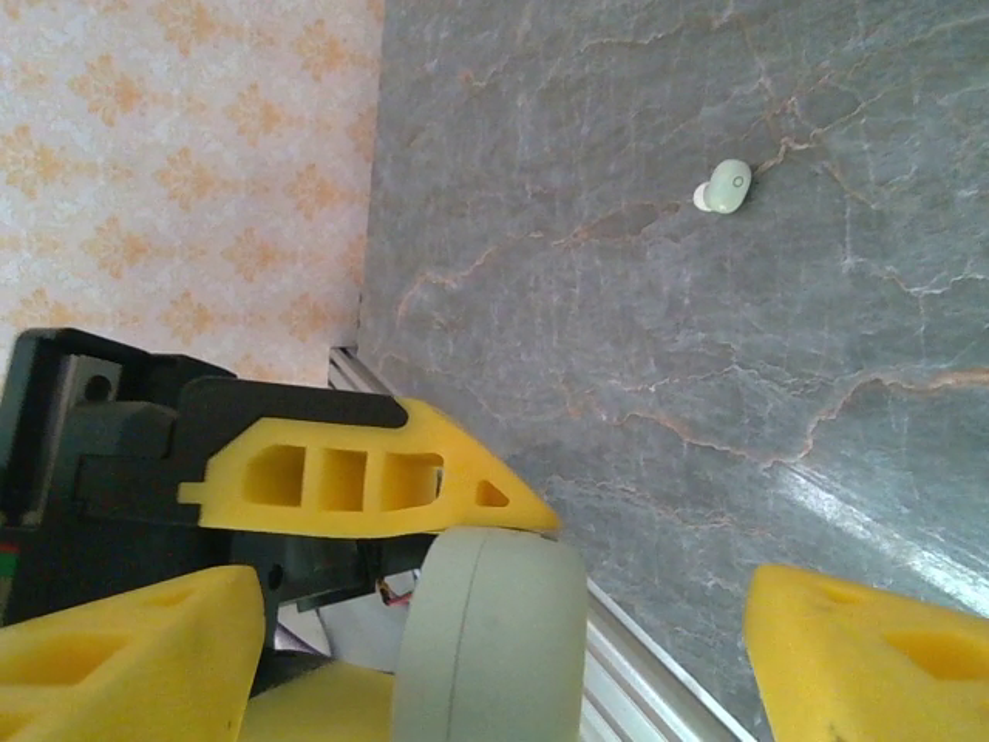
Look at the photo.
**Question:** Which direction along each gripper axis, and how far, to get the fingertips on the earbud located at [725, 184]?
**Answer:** The hand-frame displacement from the fingertips to the earbud located at [725, 184] is 9.0 centimeters to the right, 3.2 centimeters up and 18.2 centimeters forward.

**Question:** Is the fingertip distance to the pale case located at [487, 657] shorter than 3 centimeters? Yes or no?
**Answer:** yes

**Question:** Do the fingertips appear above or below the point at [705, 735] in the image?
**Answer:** In the image, the fingertips are above the point at [705, 735].

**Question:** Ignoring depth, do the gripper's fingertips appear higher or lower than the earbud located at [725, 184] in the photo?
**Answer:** In the photo, the gripper's fingertips appear lower than the earbud located at [725, 184].

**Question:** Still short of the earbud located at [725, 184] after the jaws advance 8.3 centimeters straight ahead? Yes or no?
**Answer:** yes

